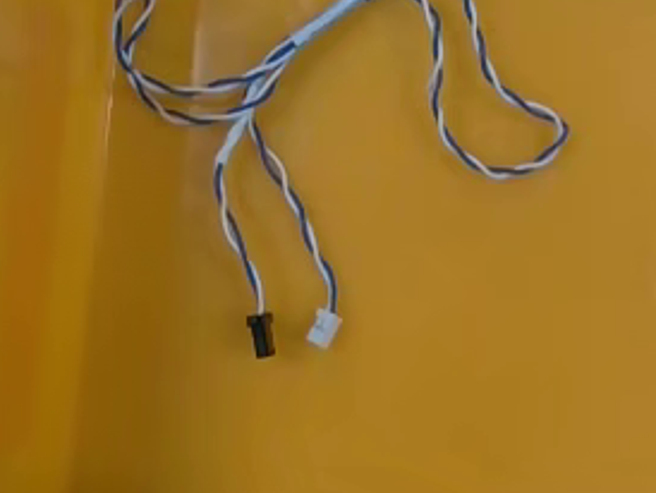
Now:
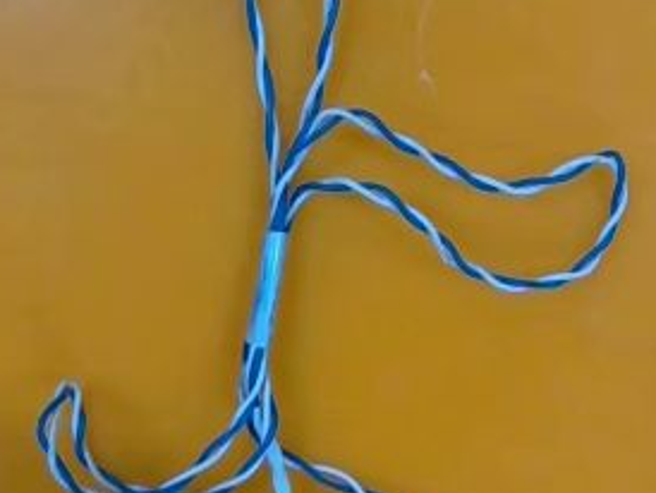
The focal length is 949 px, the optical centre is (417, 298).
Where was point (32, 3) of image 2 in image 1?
[384, 271]
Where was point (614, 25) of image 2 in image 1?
out of view
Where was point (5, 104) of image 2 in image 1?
[368, 340]
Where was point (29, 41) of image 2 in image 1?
[383, 297]
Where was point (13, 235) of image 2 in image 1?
[375, 430]
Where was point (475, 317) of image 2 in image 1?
out of view
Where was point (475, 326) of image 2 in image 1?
out of view
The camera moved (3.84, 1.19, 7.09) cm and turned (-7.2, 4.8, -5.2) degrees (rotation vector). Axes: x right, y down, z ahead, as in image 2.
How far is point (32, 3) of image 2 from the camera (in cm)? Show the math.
Same point in image 1: (384, 271)
Lens distortion: small
Corrected for the turn = (384, 271) rotated by (7.2, -4.8, 5.2) degrees = (311, 144)
Disparity in x = 311 - 32 = 279 px
Pixels from centre = 311 - 417 = -106 px
Depth = (focal length · move right - pixels from centre · move ahead) / disparity = (949 · 3.84 - (-106) · 7.09) / 279 = (3644.16 - (-751.54)) / 279 = 4395.7 / 279 = 15.8 cm
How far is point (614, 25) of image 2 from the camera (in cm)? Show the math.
Same point in image 1: out of view, so can't triangulate
Estimated depth ≈ 15.8 cm
